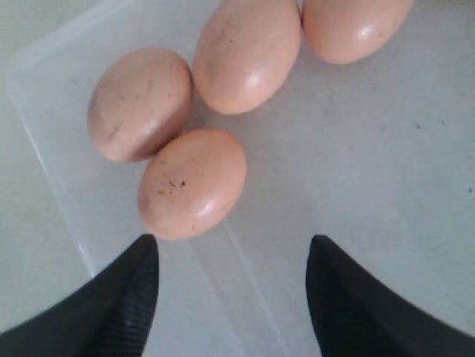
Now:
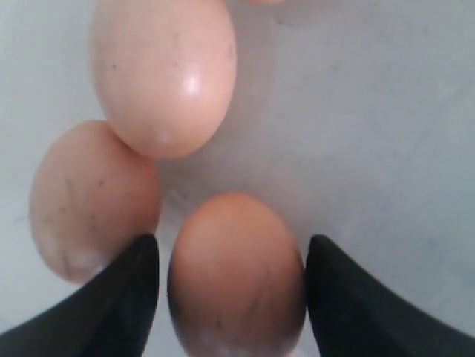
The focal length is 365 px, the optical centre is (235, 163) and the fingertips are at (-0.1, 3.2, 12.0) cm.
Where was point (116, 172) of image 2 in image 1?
[179, 94]
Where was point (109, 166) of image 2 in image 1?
[178, 88]
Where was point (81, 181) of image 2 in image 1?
[158, 86]
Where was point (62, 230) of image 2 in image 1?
[128, 108]
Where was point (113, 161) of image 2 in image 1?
[181, 87]
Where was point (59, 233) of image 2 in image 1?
[125, 110]
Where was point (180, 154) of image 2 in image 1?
[223, 111]
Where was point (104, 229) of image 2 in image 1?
[154, 124]
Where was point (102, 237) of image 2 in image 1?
[150, 128]
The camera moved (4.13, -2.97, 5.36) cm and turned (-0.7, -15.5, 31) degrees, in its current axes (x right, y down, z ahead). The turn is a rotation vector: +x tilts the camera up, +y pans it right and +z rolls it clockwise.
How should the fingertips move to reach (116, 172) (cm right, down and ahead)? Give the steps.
In image 1: (179, 94)
Lens distortion: small
With the camera's turn undone = (179, 94) rotated by (0.7, 15.5, -31) degrees = (245, 103)
Parallax in x = 245 - 116 = 129 px
Pixels from centre = 245 - 235 = 10 px
Depth = (focal length * move right - pixels from centre * move ahead) / parallax = (365 * 4.13 - 10 * 5.36) / 129 = (1507.45 - 53.6) / 129 = 1453.85 / 129 = 11.3 cm
Right of the camera = (x - centre x) * depth / focal length = (116 - 235) * 11.3 / 365 = -3.7 cm
Down from the camera = (y - centre y) * depth / focal length = (172 - 163) * 11.3 / 365 = 0.3 cm
From the fingertips = (right, down, depth) - fingertips = (-3.7, 0.3, 11.3) - (-0.1, 3.2, 12.0) = (-3.6, -2.9, -0.7) cm
Between the fingers? no
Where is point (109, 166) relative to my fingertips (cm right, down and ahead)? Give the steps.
In image 1: (178, 88)
Lens distortion: small
With the camera's turn undone = (178, 88) rotated by (0.7, 15.5, -31) degrees = (241, 99)
Parallax in x = 241 - 109 = 132 px
Pixels from centre = 241 - 235 = 6 px
Depth = (focal length * move right - pixels from centre * move ahead) / parallax = (365 * 4.13 - 6 * 5.36) / 132 = (1507.45 - 32.16) / 132 = 1475.29 / 132 = 11.2 cm
Right of the camera = (x - centre x) * depth / focal length = (109 - 235) * 11.2 / 365 = -3.9 cm
Down from the camera = (y - centre y) * depth / focal length = (166 - 163) * 11.2 / 365 = 0.1 cm
From the fingertips = (right, down, depth) - fingertips = (-3.9, 0.1, 11.2) - (-0.1, 3.2, 12.0) = (-3.8, -3.1, -0.8) cm
Between the fingers? no
